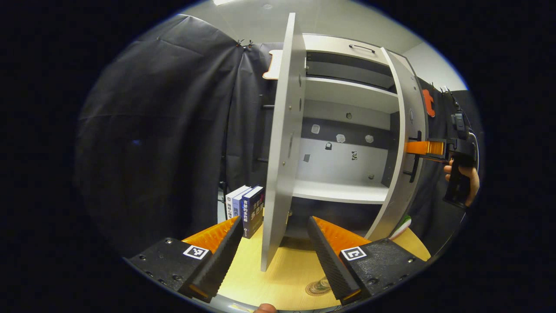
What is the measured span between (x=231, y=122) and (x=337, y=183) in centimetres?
62.9

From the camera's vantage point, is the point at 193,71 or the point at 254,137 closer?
the point at 193,71

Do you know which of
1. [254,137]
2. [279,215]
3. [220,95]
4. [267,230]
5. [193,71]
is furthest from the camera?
[254,137]

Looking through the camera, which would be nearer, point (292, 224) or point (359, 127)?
point (292, 224)

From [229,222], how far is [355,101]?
67.9cm

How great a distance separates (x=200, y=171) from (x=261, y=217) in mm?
424

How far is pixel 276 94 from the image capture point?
16.9 cm

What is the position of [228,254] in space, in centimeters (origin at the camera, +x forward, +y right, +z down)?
(7.9, -3.9, 8.5)

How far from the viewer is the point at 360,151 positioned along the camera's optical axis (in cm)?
61.1

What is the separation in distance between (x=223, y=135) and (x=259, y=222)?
0.548 metres

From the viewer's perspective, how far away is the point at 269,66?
633 millimetres

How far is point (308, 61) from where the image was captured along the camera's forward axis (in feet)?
1.538

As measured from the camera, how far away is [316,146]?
67.3cm

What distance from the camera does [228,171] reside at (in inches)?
29.20

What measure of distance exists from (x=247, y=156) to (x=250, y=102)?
0.342 m

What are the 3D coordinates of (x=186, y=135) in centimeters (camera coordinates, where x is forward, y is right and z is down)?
(49.4, -39.0, -11.6)

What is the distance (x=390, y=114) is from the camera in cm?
51.9

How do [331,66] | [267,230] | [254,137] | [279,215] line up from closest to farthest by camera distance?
[267,230] → [279,215] → [331,66] → [254,137]

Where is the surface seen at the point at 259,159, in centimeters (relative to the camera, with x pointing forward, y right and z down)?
(77.4, -10.3, 0.3)

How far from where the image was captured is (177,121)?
433mm

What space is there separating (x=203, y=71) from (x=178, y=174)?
54.5 cm

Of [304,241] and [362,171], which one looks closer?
[304,241]

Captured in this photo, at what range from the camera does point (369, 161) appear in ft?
1.974
